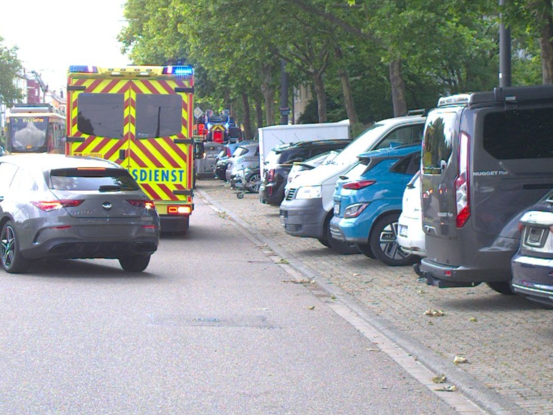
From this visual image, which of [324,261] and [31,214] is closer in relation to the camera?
[31,214]

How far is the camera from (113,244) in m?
20.9

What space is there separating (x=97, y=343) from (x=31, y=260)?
749 centimetres

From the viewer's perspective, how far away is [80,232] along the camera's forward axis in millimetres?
20794

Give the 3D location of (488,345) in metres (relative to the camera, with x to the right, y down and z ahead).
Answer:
(1.67, 1.08, 14.02)

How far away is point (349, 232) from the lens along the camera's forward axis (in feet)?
76.6

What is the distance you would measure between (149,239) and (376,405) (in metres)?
10.4

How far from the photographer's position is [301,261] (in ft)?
81.3

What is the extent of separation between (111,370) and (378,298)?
21.9 feet

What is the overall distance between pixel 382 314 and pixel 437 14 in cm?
3524

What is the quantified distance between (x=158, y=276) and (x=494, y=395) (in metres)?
10.5

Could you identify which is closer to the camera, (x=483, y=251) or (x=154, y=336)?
(x=154, y=336)

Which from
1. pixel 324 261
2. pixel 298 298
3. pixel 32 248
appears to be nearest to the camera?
pixel 298 298

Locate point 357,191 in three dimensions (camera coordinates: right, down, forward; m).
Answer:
(1.05, -0.21, 22.93)

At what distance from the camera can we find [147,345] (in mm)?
13839

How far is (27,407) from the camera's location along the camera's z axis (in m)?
10.4

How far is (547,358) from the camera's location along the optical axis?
13016 millimetres

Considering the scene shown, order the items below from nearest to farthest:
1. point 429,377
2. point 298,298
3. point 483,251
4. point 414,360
point 429,377 < point 414,360 < point 483,251 < point 298,298

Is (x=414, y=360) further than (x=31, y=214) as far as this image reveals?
No

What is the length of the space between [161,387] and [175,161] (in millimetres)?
18367

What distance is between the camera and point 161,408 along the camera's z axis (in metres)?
10.7

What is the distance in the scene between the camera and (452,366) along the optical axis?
12.7m

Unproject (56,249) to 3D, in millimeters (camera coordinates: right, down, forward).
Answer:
(-2595, 492, 20789)
